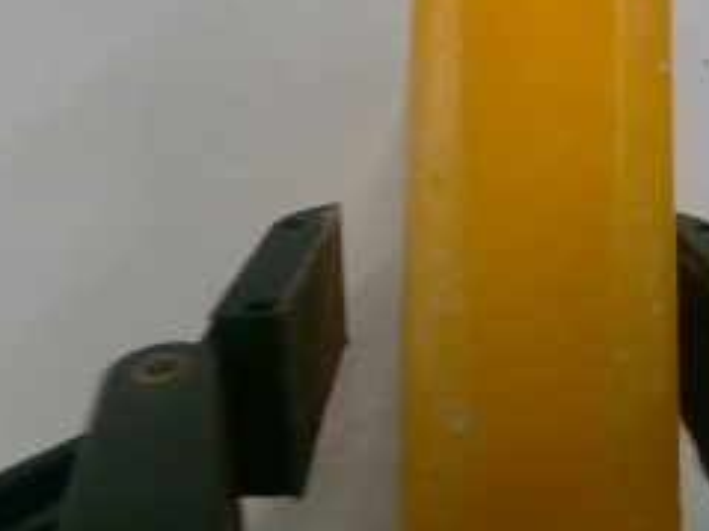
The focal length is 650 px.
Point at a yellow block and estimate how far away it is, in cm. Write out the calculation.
Pixel: (541, 336)
Endpoints: (407, 272), (674, 272)
Apparent size = 674 − 407 = 267 px
True size ≈ 3.0 cm
Distance from the camera = focal length × true size / apparent size = 650 × 3.0 / 267 = 7.3 cm
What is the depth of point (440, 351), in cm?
7.2
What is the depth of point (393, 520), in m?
0.13
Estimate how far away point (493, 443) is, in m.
0.07
